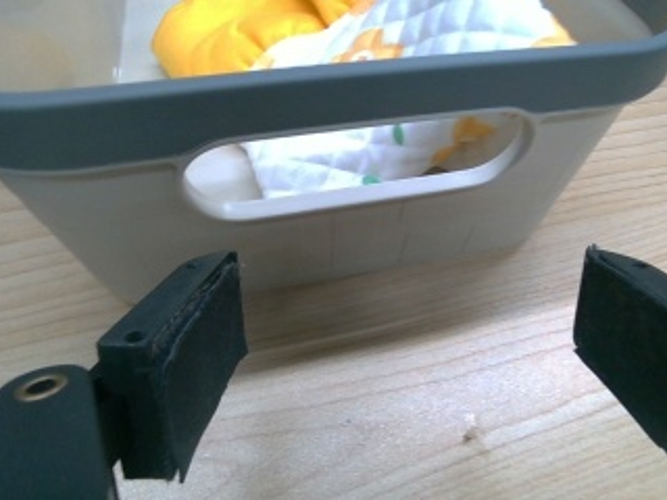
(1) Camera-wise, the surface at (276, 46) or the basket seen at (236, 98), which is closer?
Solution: I'd say the basket seen at (236, 98).
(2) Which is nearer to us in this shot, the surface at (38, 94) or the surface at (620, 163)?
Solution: The surface at (38, 94) is closer to the camera.
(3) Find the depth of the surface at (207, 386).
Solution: About 8.1 centimetres.
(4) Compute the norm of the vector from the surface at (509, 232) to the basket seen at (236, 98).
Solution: ~11.3 centimetres
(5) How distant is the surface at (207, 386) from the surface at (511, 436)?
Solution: Roughly 10.0 centimetres.
